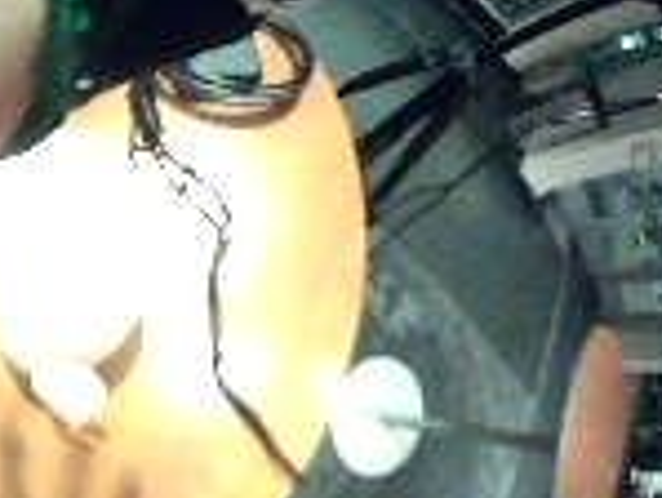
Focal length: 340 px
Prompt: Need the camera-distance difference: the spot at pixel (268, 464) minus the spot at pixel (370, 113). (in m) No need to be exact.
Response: -1.3

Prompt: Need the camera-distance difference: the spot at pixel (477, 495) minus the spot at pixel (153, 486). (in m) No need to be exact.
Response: 1.0

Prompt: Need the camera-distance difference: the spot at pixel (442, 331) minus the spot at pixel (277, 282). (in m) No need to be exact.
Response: 1.1

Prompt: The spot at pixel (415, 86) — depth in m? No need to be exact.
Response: 1.8

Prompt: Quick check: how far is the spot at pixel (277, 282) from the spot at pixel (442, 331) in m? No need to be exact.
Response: 1.3

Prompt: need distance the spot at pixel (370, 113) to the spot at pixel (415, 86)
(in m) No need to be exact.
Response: 0.4

